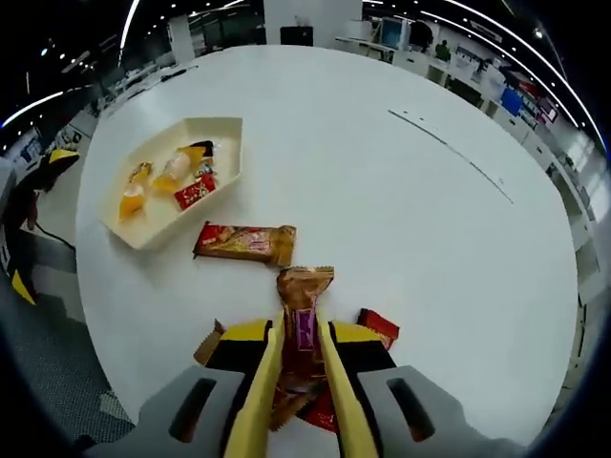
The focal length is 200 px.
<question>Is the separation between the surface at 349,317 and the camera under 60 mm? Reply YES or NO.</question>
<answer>NO.</answer>
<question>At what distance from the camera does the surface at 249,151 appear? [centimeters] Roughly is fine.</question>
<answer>Roughly 23 cm.</answer>
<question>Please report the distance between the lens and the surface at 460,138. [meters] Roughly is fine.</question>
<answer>Roughly 0.28 m.</answer>
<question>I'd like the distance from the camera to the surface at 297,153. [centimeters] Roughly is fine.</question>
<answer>Roughly 23 cm.</answer>
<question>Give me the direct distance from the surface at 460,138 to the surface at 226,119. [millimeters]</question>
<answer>Roughly 428 mm.</answer>
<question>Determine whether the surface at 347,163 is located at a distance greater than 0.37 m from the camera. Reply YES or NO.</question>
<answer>NO.</answer>
